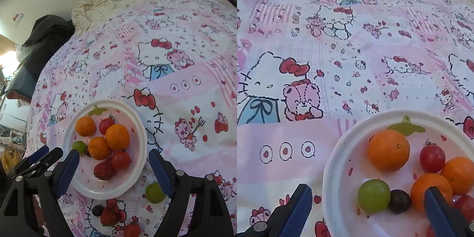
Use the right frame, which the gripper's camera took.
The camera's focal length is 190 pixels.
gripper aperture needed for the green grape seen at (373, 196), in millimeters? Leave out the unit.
31
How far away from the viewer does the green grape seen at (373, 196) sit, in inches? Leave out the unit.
6.6
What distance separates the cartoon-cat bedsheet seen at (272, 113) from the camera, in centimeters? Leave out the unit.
18.5
